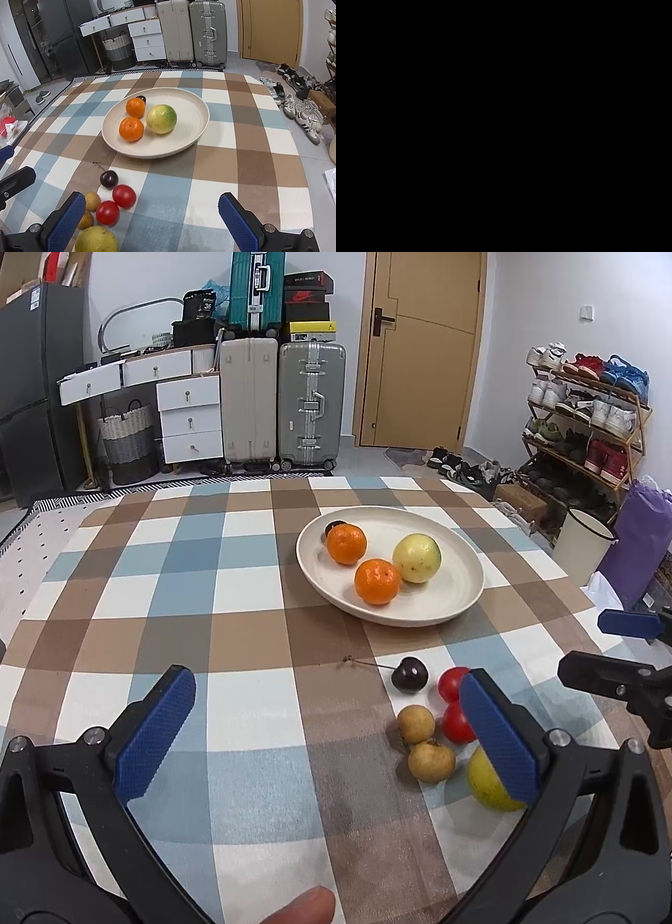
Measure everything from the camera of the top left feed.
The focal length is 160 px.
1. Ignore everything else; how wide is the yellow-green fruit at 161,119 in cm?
About 5.7 centimetres
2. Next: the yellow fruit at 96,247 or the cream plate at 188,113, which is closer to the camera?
The yellow fruit
